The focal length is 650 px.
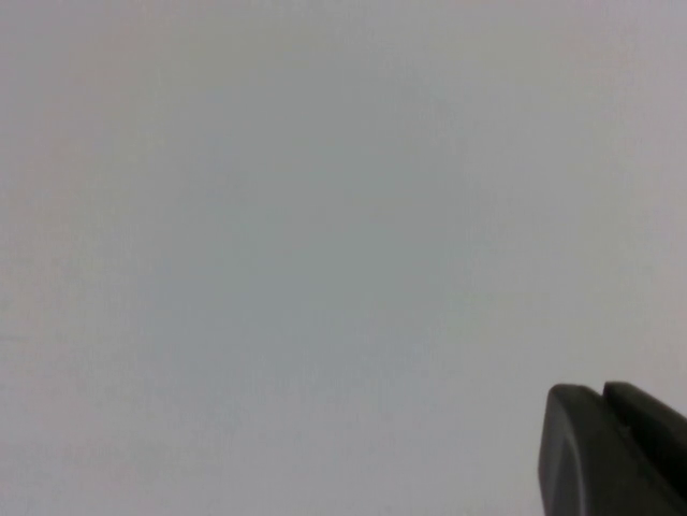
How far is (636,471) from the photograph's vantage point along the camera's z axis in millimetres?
81

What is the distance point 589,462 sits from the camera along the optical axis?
0.084 m

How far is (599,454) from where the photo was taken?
0.280 feet

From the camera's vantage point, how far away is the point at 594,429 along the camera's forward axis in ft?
0.301

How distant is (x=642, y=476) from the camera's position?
0.080 m
